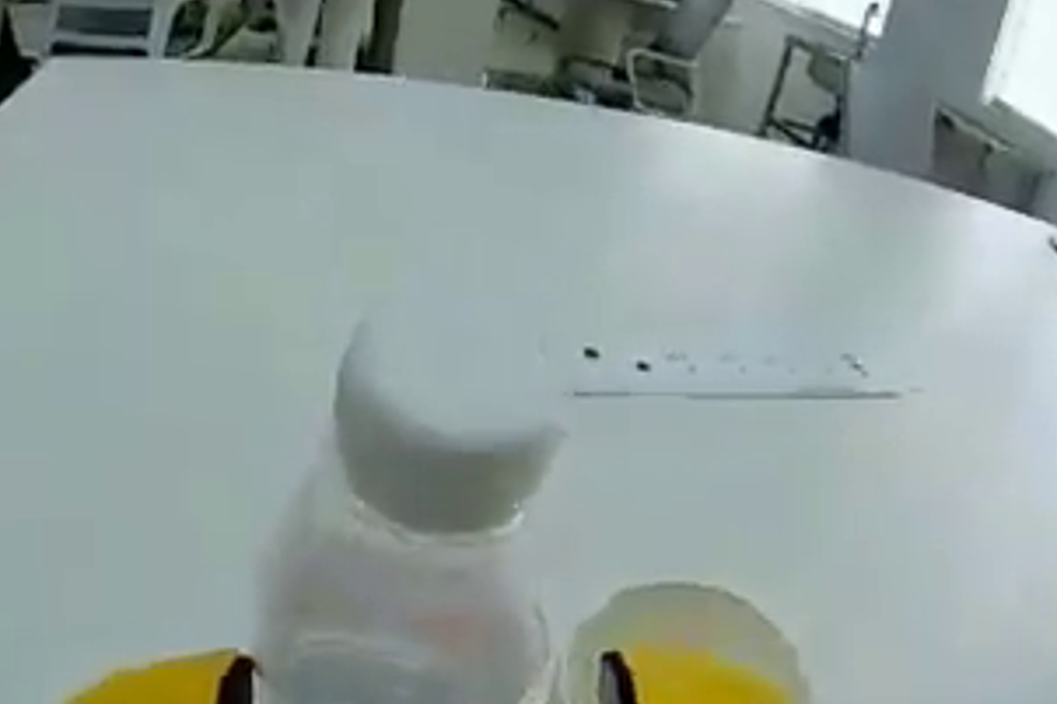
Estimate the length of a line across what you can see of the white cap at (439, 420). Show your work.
True span: about 3.0 cm
Opposite edges: (337, 420), (561, 420)
Apparent span = 561 - 337 = 224 px
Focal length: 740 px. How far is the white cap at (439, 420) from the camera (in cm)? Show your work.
Distance = focal length * true span / apparent span = 740 * 3.0 / 224 = 9.9 cm
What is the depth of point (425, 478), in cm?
9.4
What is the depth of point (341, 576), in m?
0.108
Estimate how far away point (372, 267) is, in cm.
47.7
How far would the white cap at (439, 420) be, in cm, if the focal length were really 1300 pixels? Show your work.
Distance = focal length * true span / apparent span = 1300 * 3.0 / 224 = 17.4 cm
